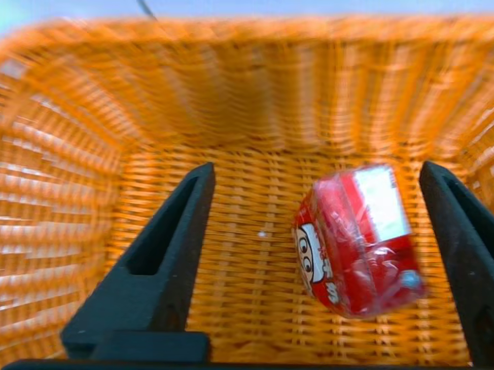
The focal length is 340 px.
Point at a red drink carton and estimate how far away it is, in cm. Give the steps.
Location: (361, 241)
Endpoints: (336, 172), (372, 316)
Size in the image = √((372 - 336)² + (316 - 172)²) = 148 px
Real size ≈ 5.3 cm
Distance from the camera = focal length · real size / size in the image = 340 · 5.3 / 148 = 12.2 cm
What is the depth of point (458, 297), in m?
0.093
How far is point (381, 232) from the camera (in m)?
0.119
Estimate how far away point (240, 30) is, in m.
0.157
